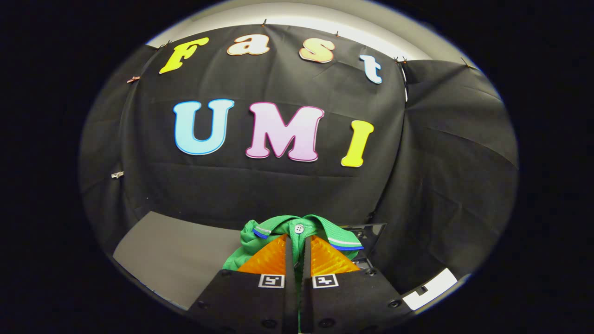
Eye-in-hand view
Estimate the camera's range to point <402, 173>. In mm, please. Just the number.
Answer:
833
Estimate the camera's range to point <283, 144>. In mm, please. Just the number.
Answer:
711
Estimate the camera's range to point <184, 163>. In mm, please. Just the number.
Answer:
618
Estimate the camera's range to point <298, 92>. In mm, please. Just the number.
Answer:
641
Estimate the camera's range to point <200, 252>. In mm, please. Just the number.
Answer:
387
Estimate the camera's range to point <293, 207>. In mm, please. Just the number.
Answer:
821
